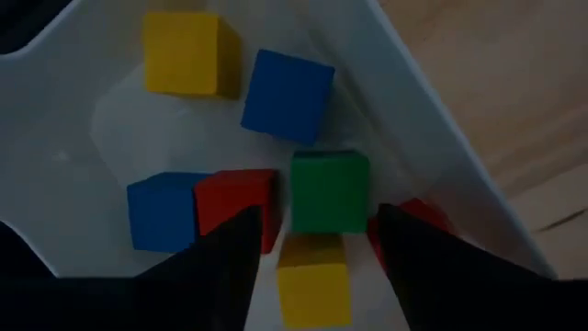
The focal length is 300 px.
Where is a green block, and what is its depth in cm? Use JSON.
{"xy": [329, 176], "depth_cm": 11.9}
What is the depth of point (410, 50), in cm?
13.8
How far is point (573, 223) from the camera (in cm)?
14.4
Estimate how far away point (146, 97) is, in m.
0.154
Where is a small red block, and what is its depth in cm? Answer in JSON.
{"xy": [233, 189], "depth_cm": 12.4}
